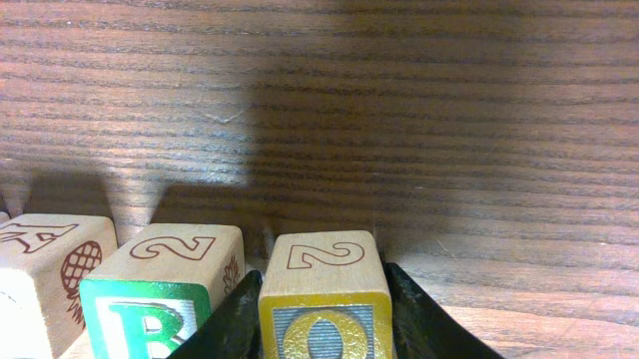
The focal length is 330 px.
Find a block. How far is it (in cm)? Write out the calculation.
Pixel: (324, 295)
Opposite edges: (260, 295), (389, 295)
Size in the image = 389 − 260 = 129 px
True size ≈ 2.9 cm
Distance from the camera = focal length × true size ÷ size in the image = 330 × 2.9 ÷ 129 = 7.4 cm
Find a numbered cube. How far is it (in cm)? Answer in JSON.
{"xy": [154, 290], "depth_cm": 7.2}
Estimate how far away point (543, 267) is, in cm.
10.1
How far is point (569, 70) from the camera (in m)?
0.083
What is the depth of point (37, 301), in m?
0.074
